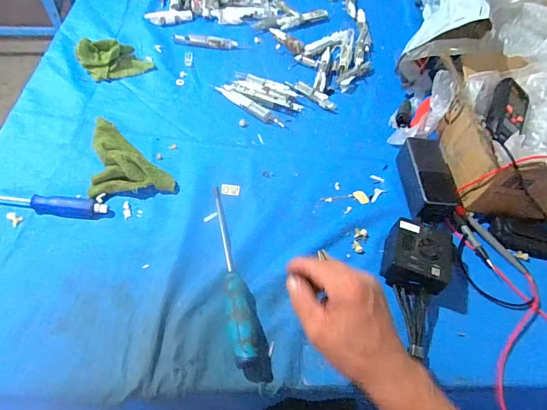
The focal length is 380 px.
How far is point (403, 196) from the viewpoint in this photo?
1.854ft

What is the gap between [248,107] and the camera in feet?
2.083

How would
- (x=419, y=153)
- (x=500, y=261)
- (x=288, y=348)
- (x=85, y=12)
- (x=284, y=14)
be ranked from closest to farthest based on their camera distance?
1. (x=288, y=348)
2. (x=500, y=261)
3. (x=419, y=153)
4. (x=85, y=12)
5. (x=284, y=14)

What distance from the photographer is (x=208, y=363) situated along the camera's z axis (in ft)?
1.324

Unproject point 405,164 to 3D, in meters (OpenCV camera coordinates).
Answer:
(0.212, -0.066, 0.599)

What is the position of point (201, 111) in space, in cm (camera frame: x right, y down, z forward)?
(-12.1, -15.8, 63.6)

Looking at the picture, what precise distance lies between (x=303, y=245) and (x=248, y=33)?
1.636 feet

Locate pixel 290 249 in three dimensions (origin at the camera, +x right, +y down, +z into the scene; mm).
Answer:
(22, 60, 501)

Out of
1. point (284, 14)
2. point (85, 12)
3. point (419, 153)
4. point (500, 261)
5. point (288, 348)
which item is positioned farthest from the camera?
point (284, 14)

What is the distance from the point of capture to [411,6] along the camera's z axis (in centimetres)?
95.0

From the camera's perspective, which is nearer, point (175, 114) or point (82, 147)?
point (82, 147)

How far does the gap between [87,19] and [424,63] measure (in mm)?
649

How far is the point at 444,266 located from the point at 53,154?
54.6cm

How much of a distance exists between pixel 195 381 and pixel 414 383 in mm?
220

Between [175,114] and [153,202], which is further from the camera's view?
[175,114]

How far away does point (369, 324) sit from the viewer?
11.89 inches

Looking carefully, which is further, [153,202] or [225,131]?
[225,131]

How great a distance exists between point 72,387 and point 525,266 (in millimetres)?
582

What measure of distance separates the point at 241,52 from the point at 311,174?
1.036 feet

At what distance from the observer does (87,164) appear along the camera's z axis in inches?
20.96

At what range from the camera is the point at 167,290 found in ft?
1.462

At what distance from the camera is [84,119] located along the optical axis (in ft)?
1.961

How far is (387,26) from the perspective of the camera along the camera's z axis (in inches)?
34.24
